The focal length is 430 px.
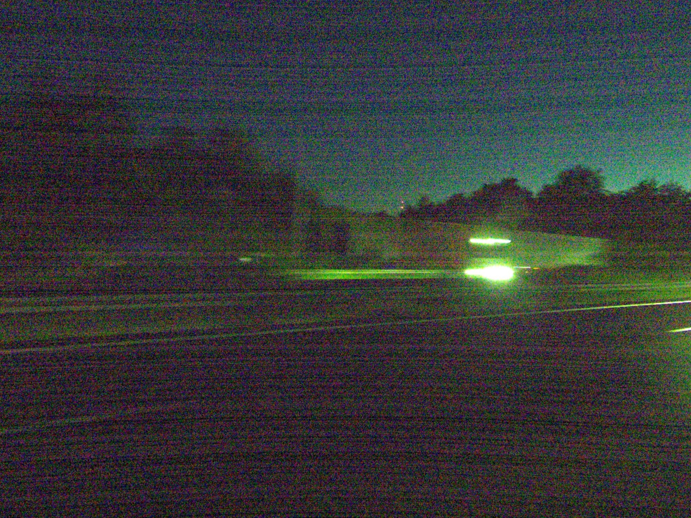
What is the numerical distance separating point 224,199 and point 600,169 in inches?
2406

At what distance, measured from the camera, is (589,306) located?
15902 mm

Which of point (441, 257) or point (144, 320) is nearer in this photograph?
point (144, 320)

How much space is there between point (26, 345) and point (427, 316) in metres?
9.28

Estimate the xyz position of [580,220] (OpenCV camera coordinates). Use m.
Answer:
(34.39, -5.38, 63.16)

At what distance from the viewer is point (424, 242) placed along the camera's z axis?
157ft

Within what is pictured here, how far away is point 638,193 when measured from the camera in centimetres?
7912

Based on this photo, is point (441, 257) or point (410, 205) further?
point (410, 205)

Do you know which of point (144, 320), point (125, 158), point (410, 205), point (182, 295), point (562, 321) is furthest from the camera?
point (410, 205)

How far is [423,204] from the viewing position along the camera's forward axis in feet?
240

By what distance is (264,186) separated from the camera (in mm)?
38561

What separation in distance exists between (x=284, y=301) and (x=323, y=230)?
96.1ft

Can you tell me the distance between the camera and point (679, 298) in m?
21.6

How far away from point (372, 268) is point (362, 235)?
734 centimetres

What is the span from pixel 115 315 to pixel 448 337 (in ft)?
23.8

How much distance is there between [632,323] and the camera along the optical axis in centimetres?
1143

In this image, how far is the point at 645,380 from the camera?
225 inches

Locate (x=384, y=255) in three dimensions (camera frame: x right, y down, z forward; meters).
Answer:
(4.04, -0.38, 44.63)

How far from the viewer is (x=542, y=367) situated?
636 centimetres

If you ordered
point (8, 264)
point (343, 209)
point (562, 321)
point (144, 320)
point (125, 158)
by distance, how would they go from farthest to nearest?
point (343, 209) → point (125, 158) → point (8, 264) → point (562, 321) → point (144, 320)

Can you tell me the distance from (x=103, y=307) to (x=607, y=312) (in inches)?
575

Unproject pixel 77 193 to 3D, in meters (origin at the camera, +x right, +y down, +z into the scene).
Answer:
(-18.02, -4.26, 28.19)

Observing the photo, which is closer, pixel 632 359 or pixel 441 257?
pixel 632 359
